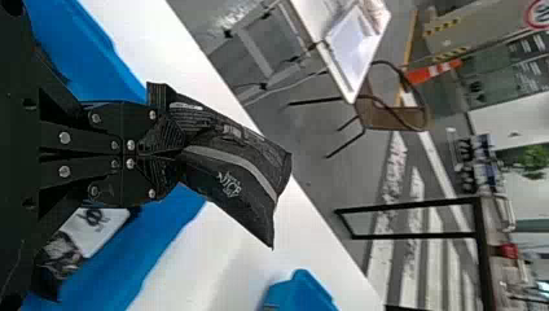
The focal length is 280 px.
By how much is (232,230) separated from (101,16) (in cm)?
36.8

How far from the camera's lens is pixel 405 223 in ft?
10.954

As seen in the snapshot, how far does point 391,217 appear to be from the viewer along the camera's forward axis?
3.049 meters

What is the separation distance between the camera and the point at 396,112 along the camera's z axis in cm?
200.1

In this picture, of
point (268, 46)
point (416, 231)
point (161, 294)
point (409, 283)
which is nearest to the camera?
point (161, 294)

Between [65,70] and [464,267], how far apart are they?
6406 millimetres

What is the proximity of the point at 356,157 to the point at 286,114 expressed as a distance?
40.37 inches

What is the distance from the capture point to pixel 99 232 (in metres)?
0.289

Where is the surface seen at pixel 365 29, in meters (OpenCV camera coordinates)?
(0.450, -0.620, 1.378)

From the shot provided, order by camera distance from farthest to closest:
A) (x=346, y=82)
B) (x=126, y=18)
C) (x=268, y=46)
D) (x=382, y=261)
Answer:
1. (x=382, y=261)
2. (x=268, y=46)
3. (x=346, y=82)
4. (x=126, y=18)

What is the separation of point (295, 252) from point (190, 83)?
383 millimetres

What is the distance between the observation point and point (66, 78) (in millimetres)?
325

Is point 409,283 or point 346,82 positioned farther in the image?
point 409,283

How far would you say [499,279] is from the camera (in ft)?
4.194

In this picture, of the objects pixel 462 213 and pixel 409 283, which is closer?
pixel 409 283

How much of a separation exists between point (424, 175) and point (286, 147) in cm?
334.8

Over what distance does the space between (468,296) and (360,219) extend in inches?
155.67

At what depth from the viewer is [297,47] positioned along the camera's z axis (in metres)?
2.279

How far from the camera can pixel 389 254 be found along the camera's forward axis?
109.56 inches

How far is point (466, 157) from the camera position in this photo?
7.450 m

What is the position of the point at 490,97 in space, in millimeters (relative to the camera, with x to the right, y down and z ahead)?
(7043, -1856, 9077)

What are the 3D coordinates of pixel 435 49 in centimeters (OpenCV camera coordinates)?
(398.8, -259.6, 688.9)

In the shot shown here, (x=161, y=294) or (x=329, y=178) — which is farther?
(x=329, y=178)
